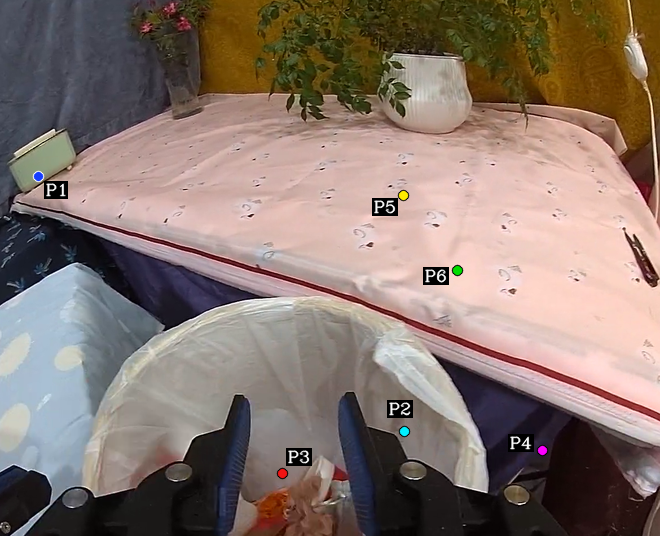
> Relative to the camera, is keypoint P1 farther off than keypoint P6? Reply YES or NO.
YES.
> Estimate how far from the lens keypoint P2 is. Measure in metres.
Approx. 0.231m.
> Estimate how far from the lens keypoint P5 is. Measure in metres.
Approx. 0.363m.
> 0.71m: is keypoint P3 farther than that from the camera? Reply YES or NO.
NO.
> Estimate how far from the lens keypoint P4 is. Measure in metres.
Approx. 0.413m.
